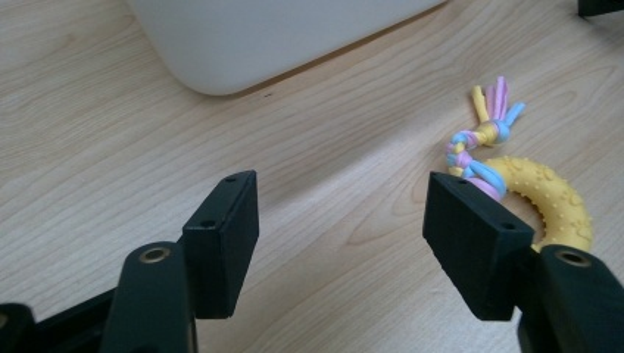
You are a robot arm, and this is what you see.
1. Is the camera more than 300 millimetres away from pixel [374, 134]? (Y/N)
N
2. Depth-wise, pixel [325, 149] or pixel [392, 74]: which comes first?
Pixel [325, 149]
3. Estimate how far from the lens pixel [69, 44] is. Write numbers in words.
Two hundred twenty-two millimetres
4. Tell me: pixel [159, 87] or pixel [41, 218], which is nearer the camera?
Pixel [41, 218]
